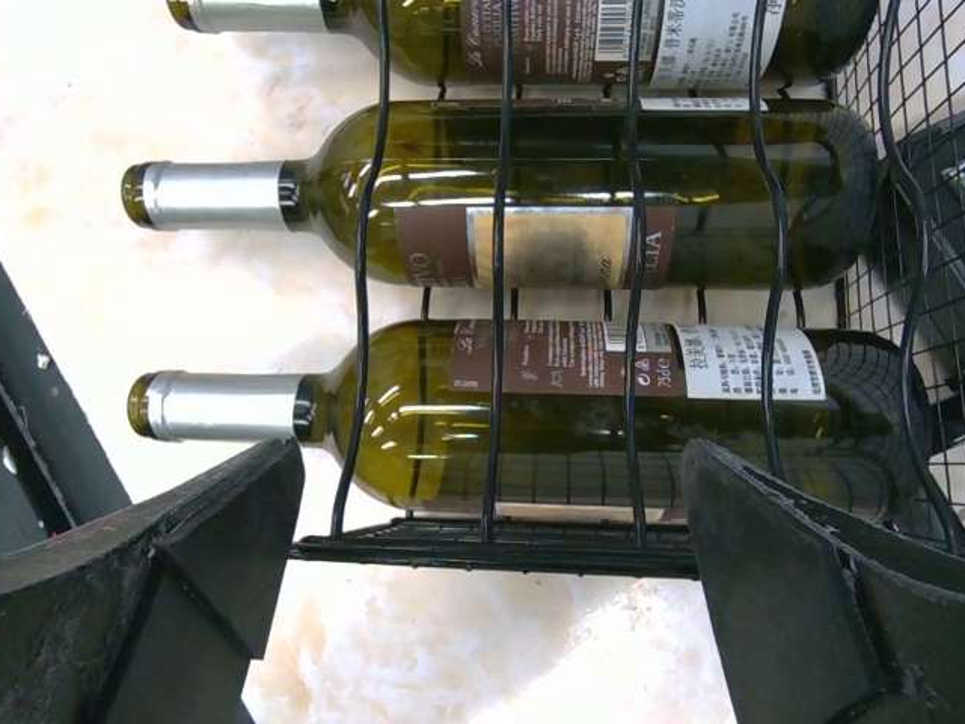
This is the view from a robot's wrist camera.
Give the lateral move that would center the gripper on the dark green wine bottle seen at x=447, y=30. In m, please.
0.018 m to the left
Quick check: fingertips to the dark green wine bottle seen at x=447, y=30, along the approach axis, how far? In m, please.
0.193 m
